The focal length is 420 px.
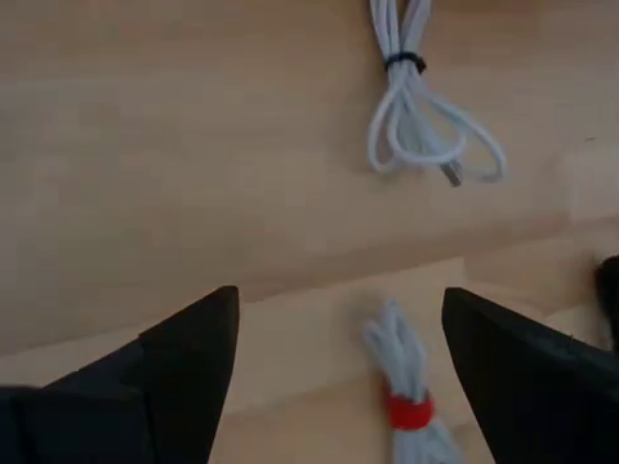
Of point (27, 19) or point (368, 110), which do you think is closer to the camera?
point (27, 19)

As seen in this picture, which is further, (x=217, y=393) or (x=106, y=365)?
(x=217, y=393)

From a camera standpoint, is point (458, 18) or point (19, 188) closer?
point (19, 188)

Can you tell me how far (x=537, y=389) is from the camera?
7.0cm

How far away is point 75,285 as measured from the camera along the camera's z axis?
16.0 centimetres

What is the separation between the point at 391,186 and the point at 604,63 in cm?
16.1

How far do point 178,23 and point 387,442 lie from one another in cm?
22.2

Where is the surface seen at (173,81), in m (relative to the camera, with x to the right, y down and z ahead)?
(-0.053, -0.059, 0.164)

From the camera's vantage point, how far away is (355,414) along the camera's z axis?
0.691 feet

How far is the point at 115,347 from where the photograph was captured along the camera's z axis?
6.59 inches

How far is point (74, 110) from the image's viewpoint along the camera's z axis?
15.3 centimetres

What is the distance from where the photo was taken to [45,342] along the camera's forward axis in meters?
0.158

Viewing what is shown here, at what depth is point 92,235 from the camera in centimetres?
16.0

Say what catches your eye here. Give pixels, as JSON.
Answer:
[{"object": "red band", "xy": [410, 413]}]

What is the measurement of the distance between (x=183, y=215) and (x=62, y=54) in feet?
0.236

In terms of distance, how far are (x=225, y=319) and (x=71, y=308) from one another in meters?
0.102

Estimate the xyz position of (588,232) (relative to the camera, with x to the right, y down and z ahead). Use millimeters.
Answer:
(173, 0, 257)

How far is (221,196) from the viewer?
17.5 centimetres
